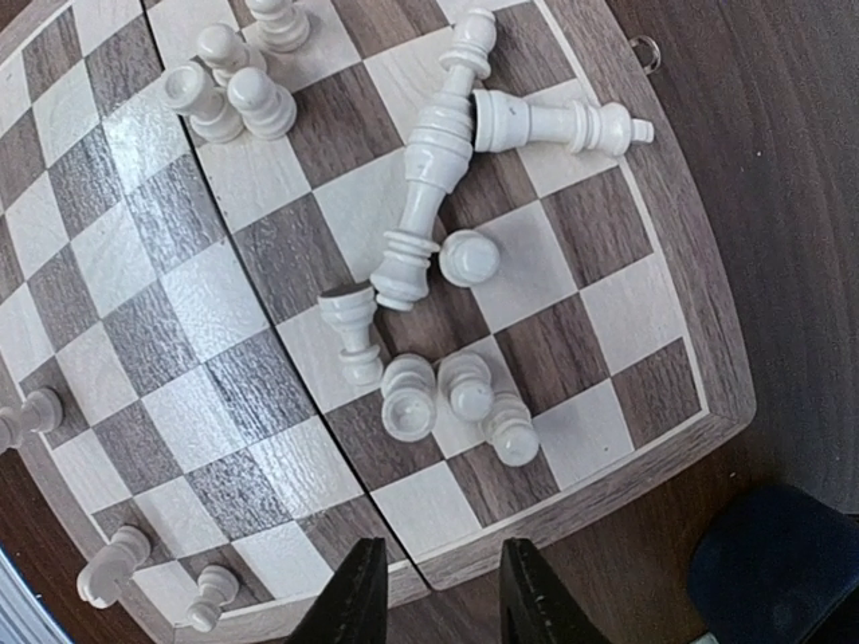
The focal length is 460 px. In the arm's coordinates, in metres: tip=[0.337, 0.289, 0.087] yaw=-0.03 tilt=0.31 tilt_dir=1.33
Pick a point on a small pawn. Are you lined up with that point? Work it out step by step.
Small pawn: pixel (266, 108)
Where the gripper would land: (432, 472)
Gap right in the picture ≈ -0.042 m
Gap up in the picture ≈ 0.108 m
Picture right, in the arm's axes = (cos(yaw), sin(yaw)) = (cos(-0.03), sin(-0.03)) = (1.000, -0.030)
Picture up, in the arm's axes = (-sin(yaw), cos(yaw)) = (0.030, 1.000)
Move = gap right × picture right + gap up × picture up = -0.042 × (1.000, -0.030) + 0.108 × (0.030, 1.000) = (-0.039, 0.109) m
Goal = tip + move = (0.337, 0.289) + (-0.039, 0.109) = (0.298, 0.398) m
Distance to move = √((-0.039)² + 0.109²) = 0.116 m
Lined up (within 0.02 m)? 0.116 ≥ 0.02, so no
